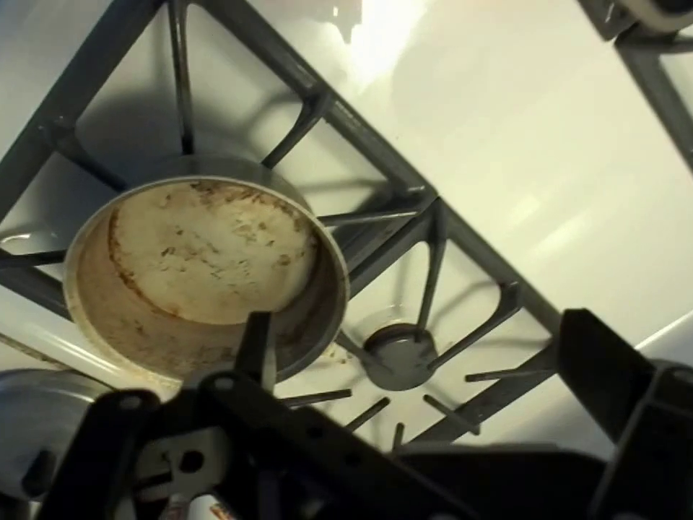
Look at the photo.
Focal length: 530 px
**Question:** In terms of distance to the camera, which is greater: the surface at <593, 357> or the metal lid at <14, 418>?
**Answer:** The metal lid at <14, 418>.

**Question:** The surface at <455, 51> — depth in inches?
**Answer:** Approx. 13.3 in.

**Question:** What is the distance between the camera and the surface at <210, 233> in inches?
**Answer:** Approx. 14.0 in.

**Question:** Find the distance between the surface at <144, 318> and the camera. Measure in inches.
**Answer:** Approx. 14.3 in.

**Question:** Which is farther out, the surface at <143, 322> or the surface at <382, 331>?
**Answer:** The surface at <382, 331>.

